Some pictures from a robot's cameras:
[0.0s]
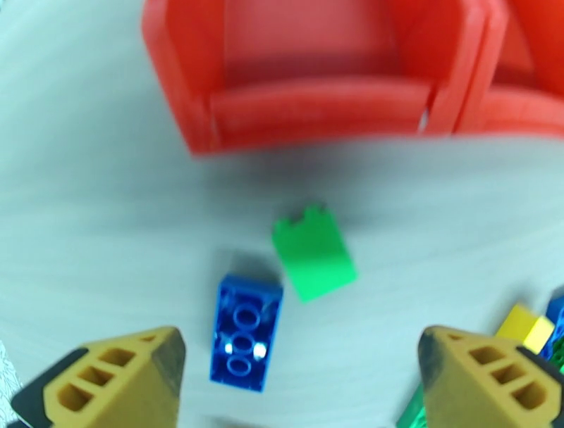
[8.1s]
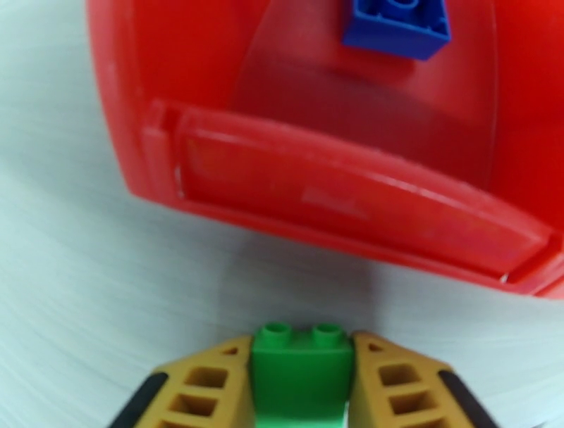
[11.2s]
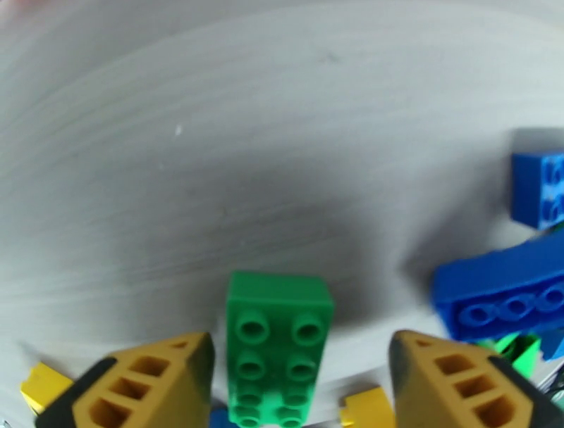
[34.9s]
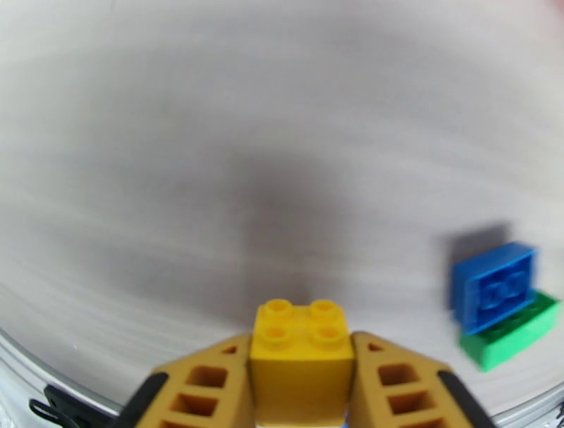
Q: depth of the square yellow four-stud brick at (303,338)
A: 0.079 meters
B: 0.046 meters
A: A
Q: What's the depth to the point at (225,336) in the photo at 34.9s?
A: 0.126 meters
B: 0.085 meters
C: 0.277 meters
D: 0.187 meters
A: A
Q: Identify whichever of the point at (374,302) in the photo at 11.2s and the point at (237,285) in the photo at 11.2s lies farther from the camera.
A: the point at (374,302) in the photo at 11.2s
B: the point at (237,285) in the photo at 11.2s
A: A
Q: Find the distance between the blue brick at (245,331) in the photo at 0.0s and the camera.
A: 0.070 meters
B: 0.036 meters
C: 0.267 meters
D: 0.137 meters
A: D
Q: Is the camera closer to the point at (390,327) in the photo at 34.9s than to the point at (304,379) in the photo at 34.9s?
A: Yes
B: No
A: B
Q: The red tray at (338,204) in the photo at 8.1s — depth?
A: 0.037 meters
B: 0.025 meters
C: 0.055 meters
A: C
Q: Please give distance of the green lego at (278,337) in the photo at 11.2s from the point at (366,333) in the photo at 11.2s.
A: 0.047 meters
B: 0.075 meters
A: A
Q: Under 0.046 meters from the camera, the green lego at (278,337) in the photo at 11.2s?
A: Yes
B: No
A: B
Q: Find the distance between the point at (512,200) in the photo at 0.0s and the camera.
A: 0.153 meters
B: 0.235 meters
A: A
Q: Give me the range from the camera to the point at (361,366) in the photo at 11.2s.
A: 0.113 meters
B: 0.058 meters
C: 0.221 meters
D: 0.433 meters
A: A
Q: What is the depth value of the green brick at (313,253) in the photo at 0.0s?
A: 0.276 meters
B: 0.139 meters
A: B
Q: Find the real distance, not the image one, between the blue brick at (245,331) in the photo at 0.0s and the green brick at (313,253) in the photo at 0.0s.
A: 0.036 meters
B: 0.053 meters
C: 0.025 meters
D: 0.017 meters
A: B
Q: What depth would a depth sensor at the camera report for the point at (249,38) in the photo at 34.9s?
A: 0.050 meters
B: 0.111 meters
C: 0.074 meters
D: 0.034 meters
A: B
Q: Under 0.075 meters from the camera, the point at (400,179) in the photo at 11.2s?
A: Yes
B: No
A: B
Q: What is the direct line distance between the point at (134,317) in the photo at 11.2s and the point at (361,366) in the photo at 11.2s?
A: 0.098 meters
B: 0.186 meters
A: A
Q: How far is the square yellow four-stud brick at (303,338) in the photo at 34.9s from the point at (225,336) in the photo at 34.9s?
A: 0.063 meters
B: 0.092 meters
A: A
